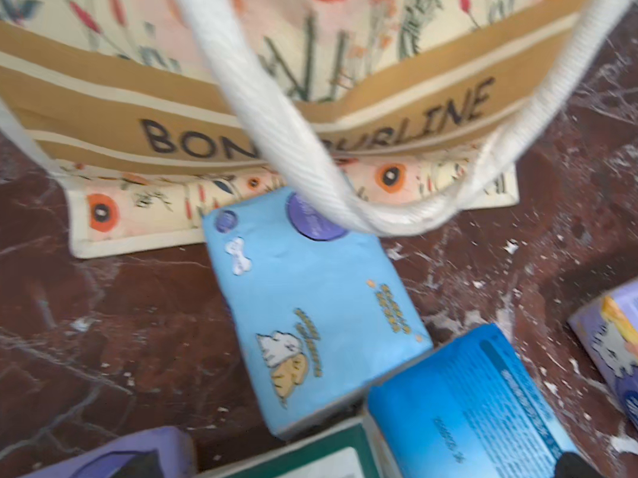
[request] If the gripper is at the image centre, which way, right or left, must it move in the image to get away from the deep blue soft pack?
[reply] left
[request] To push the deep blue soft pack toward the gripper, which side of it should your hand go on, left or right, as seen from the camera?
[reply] right
